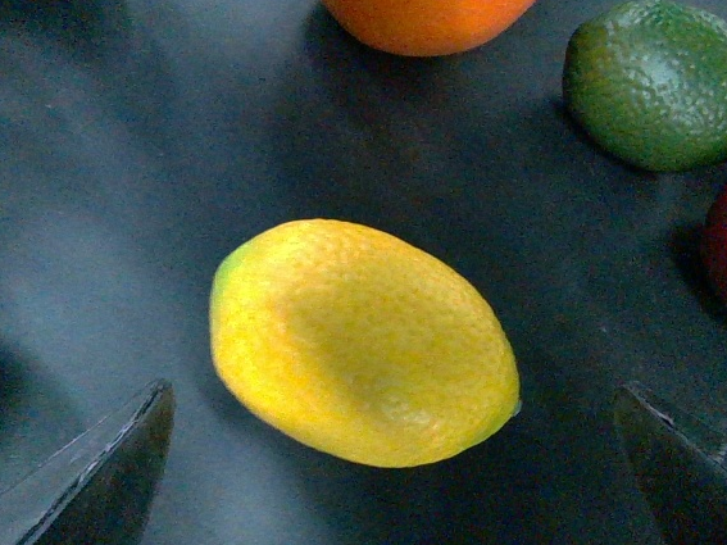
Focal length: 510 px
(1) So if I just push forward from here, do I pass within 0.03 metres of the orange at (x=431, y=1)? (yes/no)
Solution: no
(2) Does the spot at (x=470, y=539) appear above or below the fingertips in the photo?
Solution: below
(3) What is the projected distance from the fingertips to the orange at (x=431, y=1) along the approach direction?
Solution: 11.6 centimetres
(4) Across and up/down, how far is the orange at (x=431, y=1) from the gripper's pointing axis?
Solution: right 1.9 centimetres, up 6.7 centimetres
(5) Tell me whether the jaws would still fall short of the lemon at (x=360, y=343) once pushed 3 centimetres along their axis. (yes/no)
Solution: no
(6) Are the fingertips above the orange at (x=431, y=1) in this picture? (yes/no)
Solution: no
